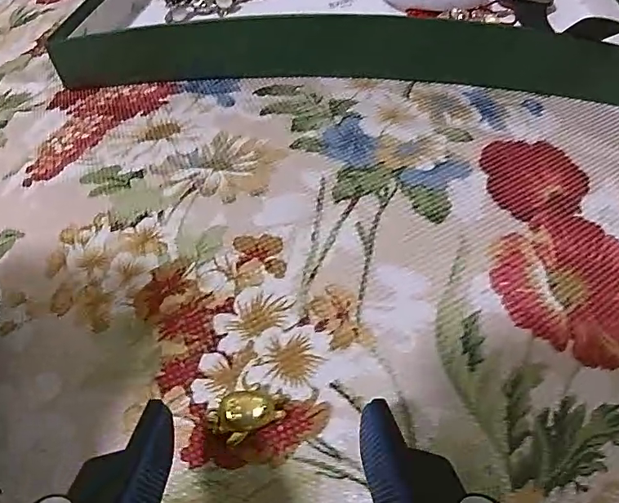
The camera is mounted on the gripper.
Q1. Looking at this photo, what's the depth of the surface at <1, 117>? A rough figure will do.
A1. Around 26 centimeters.

Q2. camera distance: the surface at <612, 197> less than the surface at <598, 393>? Reply YES or NO.
A2. NO.

Q3. Quick one: depth of the surface at <316, 142>? A rough figure will do.
A3. Maybe 21 centimeters.

Q4. How far back from the lens is the surface at <330, 473>? A rough figure will do.
A4. Close to 12 centimeters.

Q5. How far into the scene is the surface at <79, 487>, counting from the camera? A rough figure will do.
A5. Around 8 centimeters.

